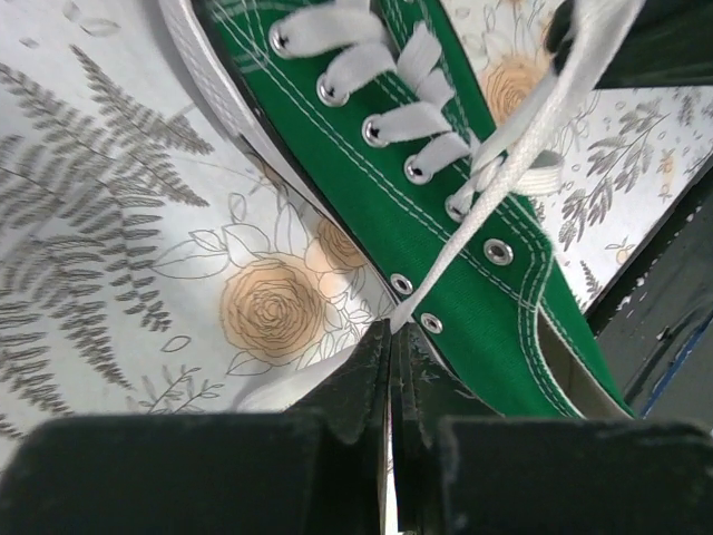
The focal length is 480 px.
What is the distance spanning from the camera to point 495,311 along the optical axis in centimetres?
15.6

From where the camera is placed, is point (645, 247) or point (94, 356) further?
point (645, 247)

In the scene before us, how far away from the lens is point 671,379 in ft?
0.864

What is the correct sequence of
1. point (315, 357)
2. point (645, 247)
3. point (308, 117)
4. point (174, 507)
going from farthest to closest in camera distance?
point (645, 247), point (315, 357), point (308, 117), point (174, 507)

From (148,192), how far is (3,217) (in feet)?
0.133

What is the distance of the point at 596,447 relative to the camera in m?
0.030

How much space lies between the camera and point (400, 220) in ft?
0.502

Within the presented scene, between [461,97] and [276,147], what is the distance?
66 millimetres

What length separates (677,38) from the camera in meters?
0.070

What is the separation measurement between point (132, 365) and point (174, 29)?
10.8 centimetres

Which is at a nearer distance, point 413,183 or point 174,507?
point 174,507

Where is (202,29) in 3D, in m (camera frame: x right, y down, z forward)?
(-0.044, -0.069, 0.143)

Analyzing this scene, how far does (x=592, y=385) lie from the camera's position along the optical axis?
0.566 feet

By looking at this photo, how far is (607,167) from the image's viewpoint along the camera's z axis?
243 millimetres

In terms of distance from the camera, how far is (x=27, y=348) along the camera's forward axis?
159 mm

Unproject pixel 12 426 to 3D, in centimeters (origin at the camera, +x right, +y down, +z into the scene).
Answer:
(-10.6, 4.9, 15.8)

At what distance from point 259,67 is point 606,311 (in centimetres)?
21.1
